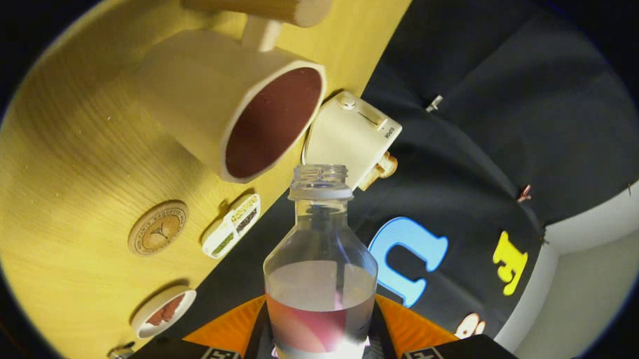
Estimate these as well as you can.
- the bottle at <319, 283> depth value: 89 mm
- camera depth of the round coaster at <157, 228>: 195 mm
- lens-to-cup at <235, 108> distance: 81 mm
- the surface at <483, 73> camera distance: 735 mm
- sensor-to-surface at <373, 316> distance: 101 mm
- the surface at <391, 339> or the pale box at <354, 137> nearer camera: the surface at <391, 339>
